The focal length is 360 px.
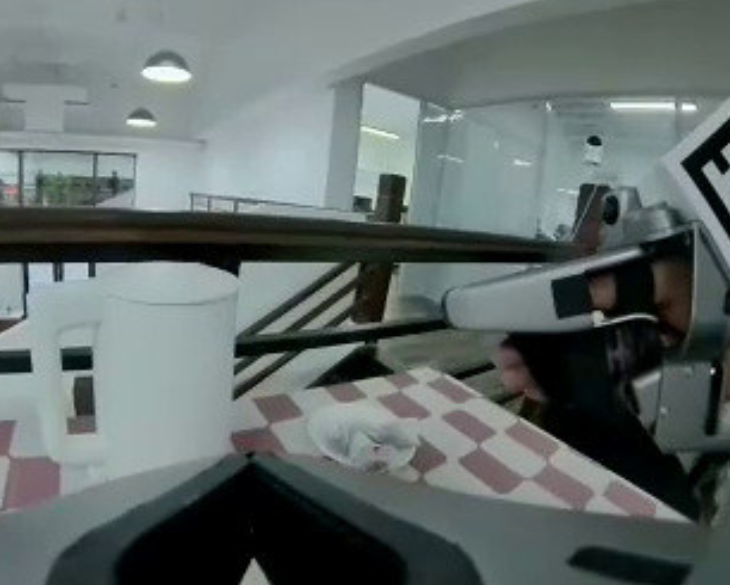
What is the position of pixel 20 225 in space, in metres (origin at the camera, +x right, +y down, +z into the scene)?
(-0.434, -0.085, 0.316)

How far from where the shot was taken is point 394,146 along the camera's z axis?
4445mm

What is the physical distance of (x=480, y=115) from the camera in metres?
4.18

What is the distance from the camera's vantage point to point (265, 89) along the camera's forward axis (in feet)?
11.53

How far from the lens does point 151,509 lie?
61 mm

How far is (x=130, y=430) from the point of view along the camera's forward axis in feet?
0.84

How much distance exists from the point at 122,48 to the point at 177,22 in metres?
0.99

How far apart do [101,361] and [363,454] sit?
32.2cm

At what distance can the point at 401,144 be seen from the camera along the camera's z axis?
448.1 centimetres

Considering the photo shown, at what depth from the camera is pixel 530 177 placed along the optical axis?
396.6cm

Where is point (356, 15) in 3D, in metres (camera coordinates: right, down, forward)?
(0.068, -2.097, 2.384)

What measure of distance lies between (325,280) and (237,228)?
1.94m

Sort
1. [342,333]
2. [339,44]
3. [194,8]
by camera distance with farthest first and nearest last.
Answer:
[194,8], [339,44], [342,333]

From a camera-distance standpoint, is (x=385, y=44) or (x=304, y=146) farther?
(x=304, y=146)

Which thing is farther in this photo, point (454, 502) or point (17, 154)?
point (17, 154)

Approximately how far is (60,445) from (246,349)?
39.9 centimetres

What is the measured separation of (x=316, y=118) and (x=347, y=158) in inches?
20.74

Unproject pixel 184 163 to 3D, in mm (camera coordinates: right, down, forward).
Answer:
(-2945, -2223, 5305)

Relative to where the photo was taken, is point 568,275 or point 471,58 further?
point 471,58

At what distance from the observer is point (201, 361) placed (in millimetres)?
278

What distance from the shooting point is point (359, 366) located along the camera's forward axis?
2768 mm

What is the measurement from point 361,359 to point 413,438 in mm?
2289

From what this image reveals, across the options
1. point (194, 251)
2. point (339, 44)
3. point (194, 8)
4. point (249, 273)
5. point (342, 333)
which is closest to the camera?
point (194, 251)
